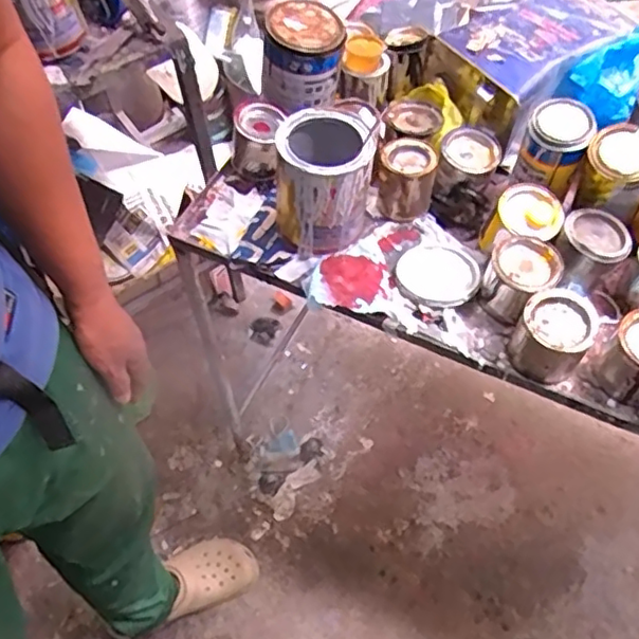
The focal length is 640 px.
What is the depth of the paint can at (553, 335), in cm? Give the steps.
Edges: (575, 291), (533, 380)
True size ≈ 10.2 cm
Size in pixels = √((575 - 533)² + (380 - 291)²) = 98 px
Depth = focal length · true size / size in pixels = 640 · 10.2 / 98 = 66.6 cm
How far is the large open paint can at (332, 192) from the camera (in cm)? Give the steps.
Edges: (325, 108), (325, 254)
True size ≈ 16.8 cm
Size in pixels = 254 - 108 = 146 px
Depth = focal length · true size / size in pixels = 640 · 16.8 / 146 = 73.6 cm
